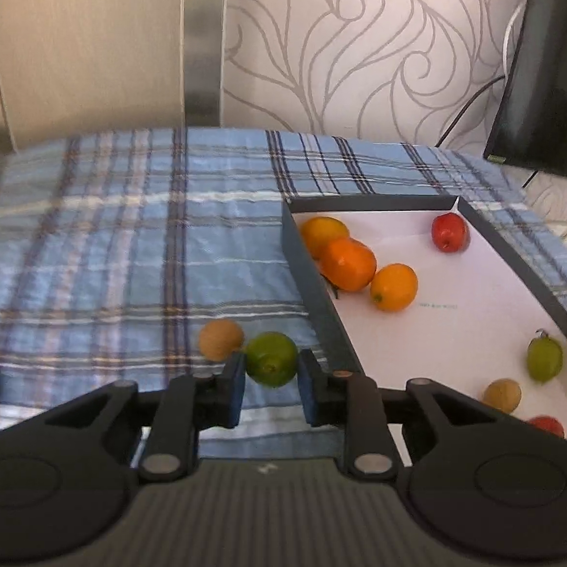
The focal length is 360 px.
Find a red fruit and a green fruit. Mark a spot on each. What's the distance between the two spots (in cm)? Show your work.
Red fruit: at (450, 230), depth ≈ 28.2 cm
Green fruit: at (272, 353), depth ≈ 13.6 cm
Difference in the image plane ≈ 16.9 cm
Depth difference = 28.2 − 13.6 = 14.6 cm
Total distance = √(difference in the image plane² + depth difference²) = √(16.9² + 14.6²) = 22.3 cm
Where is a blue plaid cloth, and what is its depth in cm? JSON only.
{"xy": [85, 260], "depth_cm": 25.8}
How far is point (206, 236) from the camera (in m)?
0.289
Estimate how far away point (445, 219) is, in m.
0.287
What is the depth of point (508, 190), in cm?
40.9
